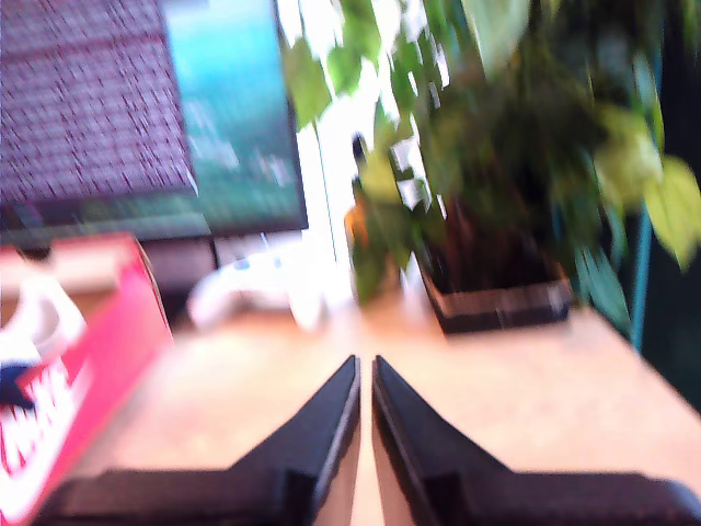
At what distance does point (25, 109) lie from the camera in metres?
0.461

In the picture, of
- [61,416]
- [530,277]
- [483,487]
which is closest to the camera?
[483,487]

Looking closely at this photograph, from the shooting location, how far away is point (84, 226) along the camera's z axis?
49.5 cm

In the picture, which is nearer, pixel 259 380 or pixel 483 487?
pixel 483 487

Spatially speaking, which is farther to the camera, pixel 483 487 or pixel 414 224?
pixel 414 224

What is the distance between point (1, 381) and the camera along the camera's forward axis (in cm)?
32.3

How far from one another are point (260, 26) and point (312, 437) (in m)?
0.404

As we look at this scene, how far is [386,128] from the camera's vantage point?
1.464 ft

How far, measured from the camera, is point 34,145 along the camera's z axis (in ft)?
1.552

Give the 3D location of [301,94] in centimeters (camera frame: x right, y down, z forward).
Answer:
(-4.9, -14.9, 44.0)

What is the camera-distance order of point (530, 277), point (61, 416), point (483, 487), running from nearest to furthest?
point (483, 487)
point (61, 416)
point (530, 277)

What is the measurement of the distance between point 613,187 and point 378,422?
346mm

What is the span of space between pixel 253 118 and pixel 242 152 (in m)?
0.032

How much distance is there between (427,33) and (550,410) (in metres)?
0.330

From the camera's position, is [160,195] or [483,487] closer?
[483,487]

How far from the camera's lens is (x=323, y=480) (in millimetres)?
78

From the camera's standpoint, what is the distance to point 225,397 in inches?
16.92

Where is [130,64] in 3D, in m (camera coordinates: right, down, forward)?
(-0.196, -0.173, 0.436)

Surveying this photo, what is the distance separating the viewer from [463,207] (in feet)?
1.541

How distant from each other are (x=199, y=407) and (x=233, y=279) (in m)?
0.180

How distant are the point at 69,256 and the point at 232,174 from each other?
0.183 meters

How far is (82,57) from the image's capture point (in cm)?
43.9

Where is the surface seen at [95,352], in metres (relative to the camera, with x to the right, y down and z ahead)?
(-0.209, 0.072, 0.401)
